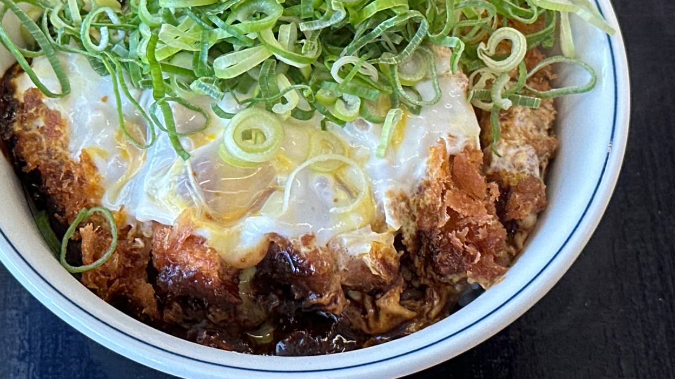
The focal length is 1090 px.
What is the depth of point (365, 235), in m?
0.24
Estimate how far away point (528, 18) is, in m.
0.27
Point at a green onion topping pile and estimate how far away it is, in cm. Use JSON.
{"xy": [298, 2], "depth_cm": 25.6}
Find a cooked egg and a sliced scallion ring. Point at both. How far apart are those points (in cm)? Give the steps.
Cooked egg: at (256, 187), depth ≈ 25.2 cm
Sliced scallion ring: at (74, 227), depth ≈ 25.2 cm
Difference across the image ≈ 4.3 cm
Depth difference = 25.2 − 25.2 = 0.0 cm
Total distance = √(difference across the image² + depth difference²) = √(4.3² + 0.0²) = 4.3 cm
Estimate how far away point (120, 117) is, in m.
0.26
